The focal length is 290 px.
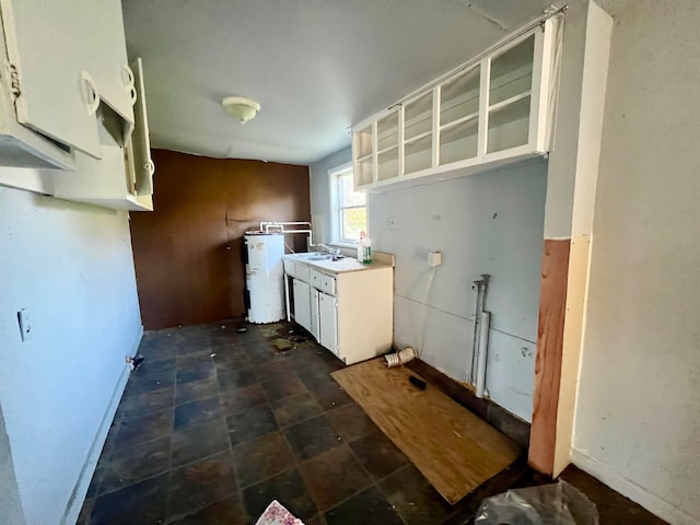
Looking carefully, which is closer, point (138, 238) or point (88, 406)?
point (88, 406)

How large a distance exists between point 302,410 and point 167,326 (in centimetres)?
261

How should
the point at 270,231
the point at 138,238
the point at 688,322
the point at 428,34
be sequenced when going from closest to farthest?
the point at 688,322, the point at 428,34, the point at 138,238, the point at 270,231

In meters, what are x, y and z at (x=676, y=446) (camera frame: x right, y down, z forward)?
(1.37, 0.77, 1.22)

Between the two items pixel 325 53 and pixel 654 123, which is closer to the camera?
pixel 654 123

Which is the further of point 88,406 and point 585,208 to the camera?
point 88,406

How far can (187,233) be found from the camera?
3766 millimetres

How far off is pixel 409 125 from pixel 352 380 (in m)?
2.11

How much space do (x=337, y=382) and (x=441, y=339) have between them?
0.94 m

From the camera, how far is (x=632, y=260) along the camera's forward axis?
1.30 m

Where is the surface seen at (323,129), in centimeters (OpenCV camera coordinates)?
(-26, -128, 282)

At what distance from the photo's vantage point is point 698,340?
115 centimetres

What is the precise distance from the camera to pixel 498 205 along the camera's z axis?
6.20 feet

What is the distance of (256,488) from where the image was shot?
1.47 metres

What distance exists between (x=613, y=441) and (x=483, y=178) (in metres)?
1.58

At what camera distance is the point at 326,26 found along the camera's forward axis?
4.50ft

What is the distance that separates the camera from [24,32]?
545 millimetres

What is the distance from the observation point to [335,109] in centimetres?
236

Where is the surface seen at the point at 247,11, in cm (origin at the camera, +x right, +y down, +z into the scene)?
(-44, -109, 126)

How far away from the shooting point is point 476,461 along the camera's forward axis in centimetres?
163

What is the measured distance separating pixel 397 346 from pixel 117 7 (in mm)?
2907

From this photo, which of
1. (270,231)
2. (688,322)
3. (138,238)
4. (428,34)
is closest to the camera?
(688,322)

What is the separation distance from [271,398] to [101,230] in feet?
6.11
